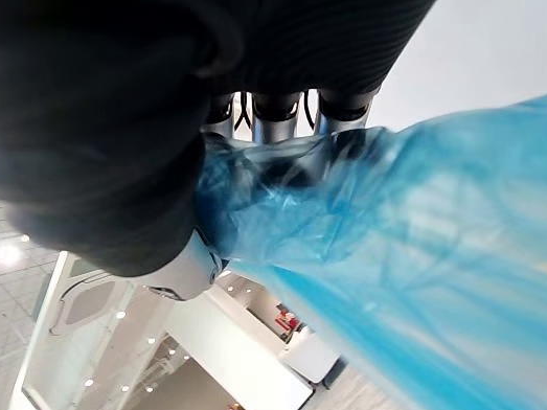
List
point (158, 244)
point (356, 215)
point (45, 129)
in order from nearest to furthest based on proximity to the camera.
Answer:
1. point (45, 129)
2. point (158, 244)
3. point (356, 215)

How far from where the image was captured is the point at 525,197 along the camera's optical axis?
108mm

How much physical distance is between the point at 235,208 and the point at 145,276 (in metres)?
0.04

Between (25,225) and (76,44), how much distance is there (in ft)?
0.14

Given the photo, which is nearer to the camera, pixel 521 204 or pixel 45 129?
pixel 45 129

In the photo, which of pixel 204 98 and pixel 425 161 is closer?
pixel 204 98

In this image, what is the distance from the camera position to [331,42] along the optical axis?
64mm

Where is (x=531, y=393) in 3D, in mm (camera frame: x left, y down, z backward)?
(-66, 48, -85)

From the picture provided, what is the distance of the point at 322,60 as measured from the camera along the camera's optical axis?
69mm

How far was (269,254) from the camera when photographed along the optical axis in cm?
10.8

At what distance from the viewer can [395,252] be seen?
10.6 cm

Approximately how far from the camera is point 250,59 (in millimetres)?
65

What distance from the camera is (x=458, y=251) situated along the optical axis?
10.5 centimetres

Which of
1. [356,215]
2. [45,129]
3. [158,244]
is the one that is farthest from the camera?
[356,215]

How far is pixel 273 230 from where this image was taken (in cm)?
10.3

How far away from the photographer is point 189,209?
83 mm

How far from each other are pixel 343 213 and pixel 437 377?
55 mm

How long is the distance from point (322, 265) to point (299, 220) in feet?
0.06

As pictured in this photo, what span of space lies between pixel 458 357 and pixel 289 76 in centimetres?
9.3

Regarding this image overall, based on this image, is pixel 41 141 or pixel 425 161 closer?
pixel 41 141

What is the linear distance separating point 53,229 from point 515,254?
127 millimetres

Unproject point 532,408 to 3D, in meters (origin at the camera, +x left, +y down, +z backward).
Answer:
(-0.064, 0.050, -0.082)

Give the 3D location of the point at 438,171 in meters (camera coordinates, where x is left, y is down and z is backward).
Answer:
(-0.054, -0.011, -0.109)
